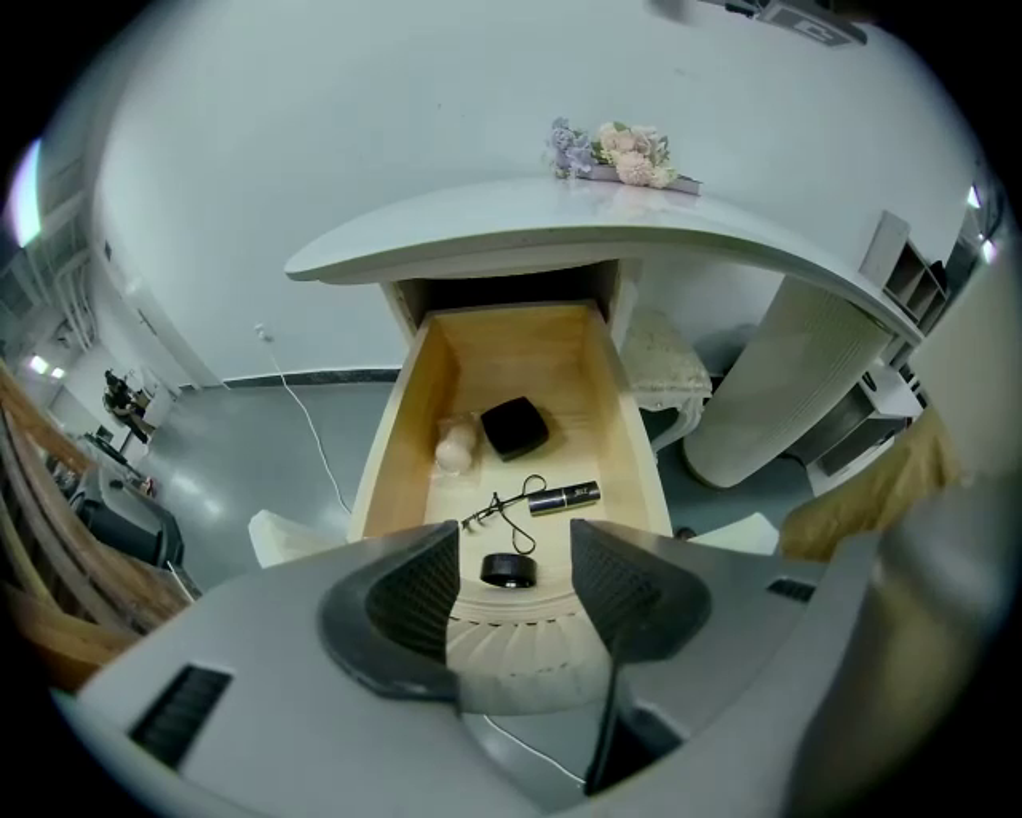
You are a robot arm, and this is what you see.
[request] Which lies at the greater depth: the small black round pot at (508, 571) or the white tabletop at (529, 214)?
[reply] Probably the small black round pot.
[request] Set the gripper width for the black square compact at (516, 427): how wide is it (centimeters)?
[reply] Probably around 6.8cm.
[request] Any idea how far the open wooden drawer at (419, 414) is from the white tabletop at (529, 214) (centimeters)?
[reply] Just about 20.8cm.
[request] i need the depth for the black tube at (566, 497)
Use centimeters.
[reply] 23.8cm, roughly.
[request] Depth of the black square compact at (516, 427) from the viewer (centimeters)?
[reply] Its depth is about 28.3cm.
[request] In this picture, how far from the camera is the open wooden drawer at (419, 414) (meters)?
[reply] It's roughly 0.248m from the lens.
